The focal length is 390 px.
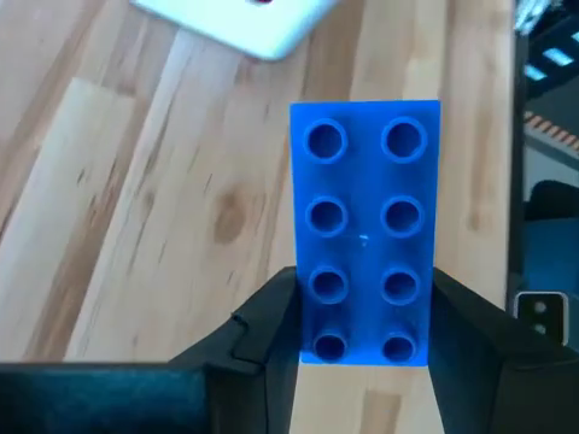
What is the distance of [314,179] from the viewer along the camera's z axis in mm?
85

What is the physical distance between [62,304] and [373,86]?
25.7 cm

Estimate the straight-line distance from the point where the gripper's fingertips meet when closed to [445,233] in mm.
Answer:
226

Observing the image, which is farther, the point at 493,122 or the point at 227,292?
the point at 493,122

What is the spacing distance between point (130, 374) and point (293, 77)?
0.896ft

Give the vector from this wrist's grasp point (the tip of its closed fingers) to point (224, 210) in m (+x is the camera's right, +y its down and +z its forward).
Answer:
(-0.059, -0.024, 0.138)

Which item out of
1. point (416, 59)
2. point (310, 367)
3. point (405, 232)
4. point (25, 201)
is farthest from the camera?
point (416, 59)

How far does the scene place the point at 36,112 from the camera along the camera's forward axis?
221 millimetres

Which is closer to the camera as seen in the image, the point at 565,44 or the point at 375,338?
the point at 375,338

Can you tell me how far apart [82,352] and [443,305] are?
0.630 ft

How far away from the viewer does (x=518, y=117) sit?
0.374 metres

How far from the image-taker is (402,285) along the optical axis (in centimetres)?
8.8

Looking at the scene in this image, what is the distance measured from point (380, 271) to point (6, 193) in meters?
0.204

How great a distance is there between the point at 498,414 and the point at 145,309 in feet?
0.648

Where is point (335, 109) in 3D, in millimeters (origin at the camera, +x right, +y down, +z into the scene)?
(10, -22, 81)

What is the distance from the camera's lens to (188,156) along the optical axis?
0.245 m

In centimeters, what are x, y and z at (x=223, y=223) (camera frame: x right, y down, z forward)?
(-4.0, 0.4, 24.4)

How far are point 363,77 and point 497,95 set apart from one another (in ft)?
0.516

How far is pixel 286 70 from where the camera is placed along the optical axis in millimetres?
283

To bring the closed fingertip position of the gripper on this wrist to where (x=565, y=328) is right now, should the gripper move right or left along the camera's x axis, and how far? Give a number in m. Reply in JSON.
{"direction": "right", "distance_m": 0.191}

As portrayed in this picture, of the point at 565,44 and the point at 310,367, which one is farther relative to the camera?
the point at 565,44

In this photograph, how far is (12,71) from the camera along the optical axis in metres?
0.221

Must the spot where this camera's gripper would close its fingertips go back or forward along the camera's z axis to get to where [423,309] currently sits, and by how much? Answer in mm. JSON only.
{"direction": "back", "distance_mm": 19}

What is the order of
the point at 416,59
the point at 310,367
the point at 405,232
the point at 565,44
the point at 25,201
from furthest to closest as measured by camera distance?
the point at 565,44 → the point at 416,59 → the point at 310,367 → the point at 25,201 → the point at 405,232

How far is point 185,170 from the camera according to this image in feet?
0.796

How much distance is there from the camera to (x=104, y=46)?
9.47 inches

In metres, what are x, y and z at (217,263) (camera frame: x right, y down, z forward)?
(-0.042, 0.028, 0.238)
